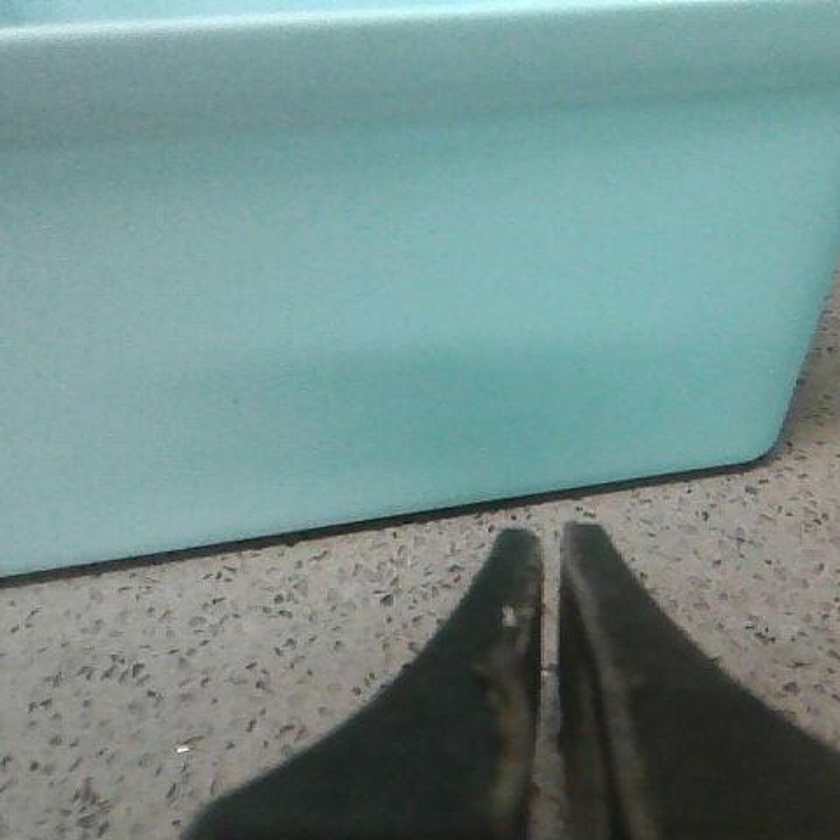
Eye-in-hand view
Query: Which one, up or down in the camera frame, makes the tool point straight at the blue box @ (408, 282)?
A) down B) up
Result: B
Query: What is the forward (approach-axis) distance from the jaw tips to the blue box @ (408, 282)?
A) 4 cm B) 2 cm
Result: A
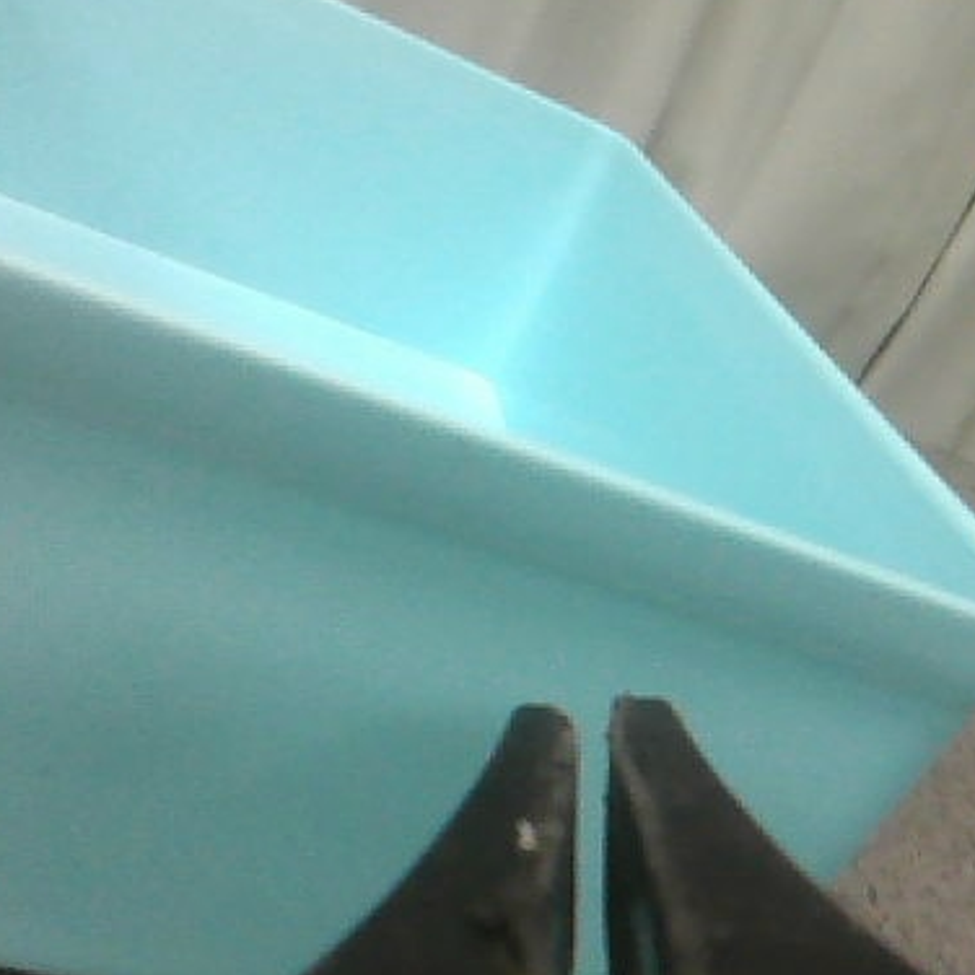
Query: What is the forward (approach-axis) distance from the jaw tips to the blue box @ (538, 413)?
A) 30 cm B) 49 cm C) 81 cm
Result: A
